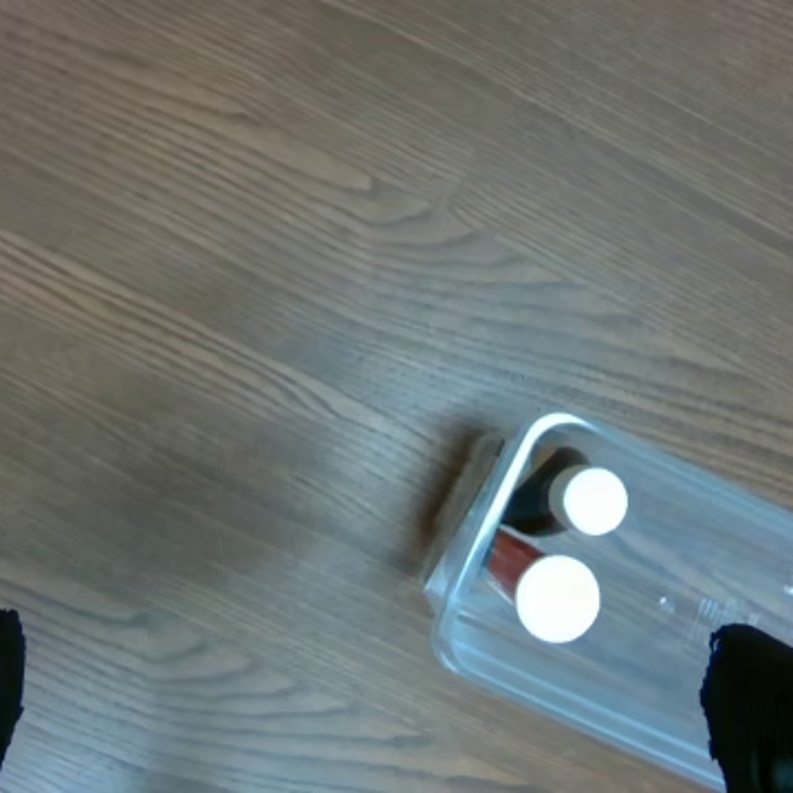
Prompt: If the end effector travels 0.3 m straight along where it's pointed, does it stop short of the white cap at column 558, row 587?
Response: nope

Prompt: Moving forward 0.5 m along where it's aimed, does the hand stay short of the container at column 708, row 560?
Response: nope

Prompt: Measure the sideways offset of the container at column 708, row 560 from the jaws. (Unit: m)
Response: right: 0.214 m

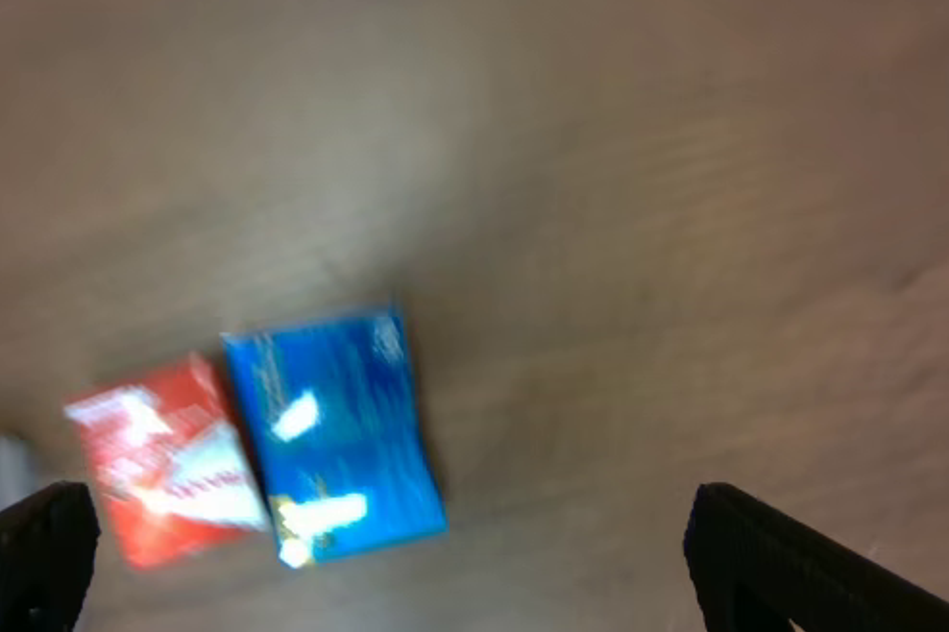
Prompt: If the end effector travels 0.41 m straight along where it's pointed, does it stop short of the blue box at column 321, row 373?
Response: nope

Prompt: Moving forward 0.2 m along where it's aimed, does the hand stay short of the red packet?
Response: nope

Prompt: Measure the sideways offset of the blue box from the jaws. (Unit: m)
Response: left: 0.030 m

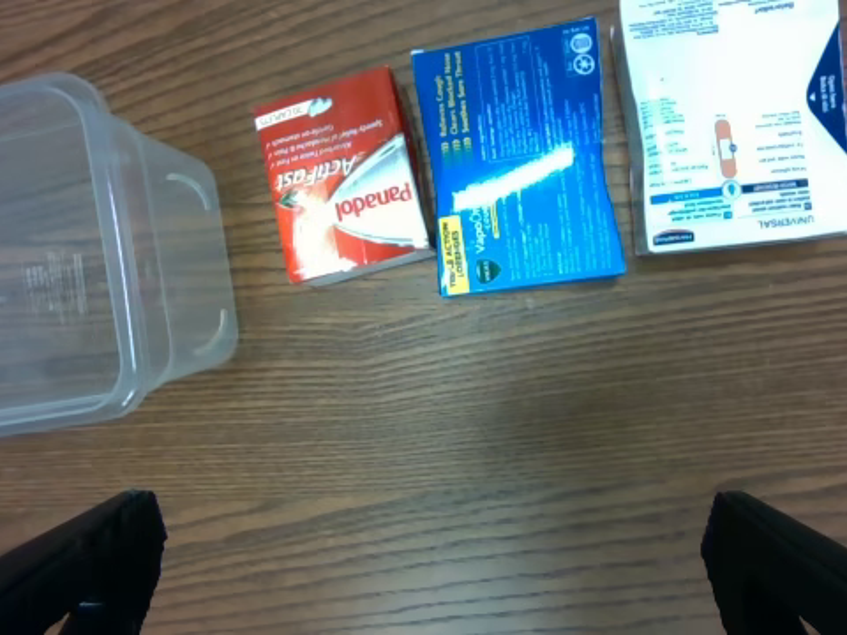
Prompt: If the end effector travels 0.1 m straight along where it's pointed, does it stop short of the red Panadol box at column 334, row 134?
Response: yep

Prompt: Moving forward 0.08 m along where it's aimed, does the hand stay short of the blue box at column 510, row 99?
Response: yep

Prompt: Measure the sideways offset of the red Panadol box at column 334, row 134 from the jaws. (Unit: m)
Response: left: 0.044 m

